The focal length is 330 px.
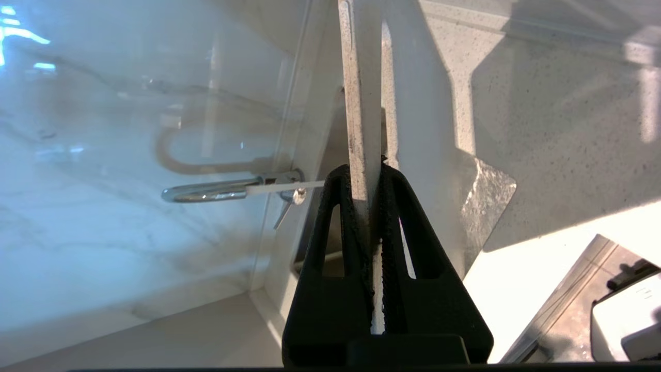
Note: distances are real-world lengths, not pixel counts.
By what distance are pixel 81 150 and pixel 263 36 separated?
15.16 inches

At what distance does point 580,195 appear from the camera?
1.266 ft

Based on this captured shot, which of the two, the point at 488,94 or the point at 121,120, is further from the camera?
the point at 121,120

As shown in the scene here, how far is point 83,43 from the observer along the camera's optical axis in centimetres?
49.1

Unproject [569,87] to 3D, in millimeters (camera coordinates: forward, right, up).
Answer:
(384, 277, 114)

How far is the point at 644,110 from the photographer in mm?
337

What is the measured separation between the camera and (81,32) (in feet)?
1.585

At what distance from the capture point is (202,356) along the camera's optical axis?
84.5cm

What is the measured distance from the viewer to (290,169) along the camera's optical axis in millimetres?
861

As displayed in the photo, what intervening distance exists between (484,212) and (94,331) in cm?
90.6

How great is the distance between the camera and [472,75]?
472 mm

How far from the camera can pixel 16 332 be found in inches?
26.65

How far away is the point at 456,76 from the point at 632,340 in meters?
0.924

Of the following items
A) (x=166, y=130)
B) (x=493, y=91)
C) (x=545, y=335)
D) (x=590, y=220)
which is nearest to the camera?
(x=590, y=220)

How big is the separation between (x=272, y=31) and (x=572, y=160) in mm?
560

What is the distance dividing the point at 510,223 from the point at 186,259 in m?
0.739

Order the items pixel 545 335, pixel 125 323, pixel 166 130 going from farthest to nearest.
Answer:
pixel 545 335 > pixel 125 323 > pixel 166 130

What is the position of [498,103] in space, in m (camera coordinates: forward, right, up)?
(0.449, 0.225, 0.112)

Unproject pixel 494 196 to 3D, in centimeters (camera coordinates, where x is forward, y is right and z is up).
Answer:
(46.4, 22.8, -1.5)

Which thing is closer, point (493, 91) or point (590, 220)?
point (590, 220)

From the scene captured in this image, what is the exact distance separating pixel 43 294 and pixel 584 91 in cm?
97.4

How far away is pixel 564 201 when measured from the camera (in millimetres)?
399

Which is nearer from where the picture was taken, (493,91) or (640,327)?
(493,91)
